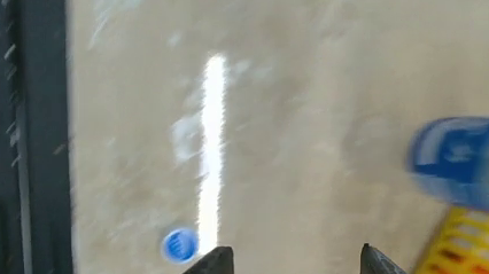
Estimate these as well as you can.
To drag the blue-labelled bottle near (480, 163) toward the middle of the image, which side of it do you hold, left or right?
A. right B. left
B.
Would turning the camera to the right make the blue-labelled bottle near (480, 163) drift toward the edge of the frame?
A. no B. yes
A.
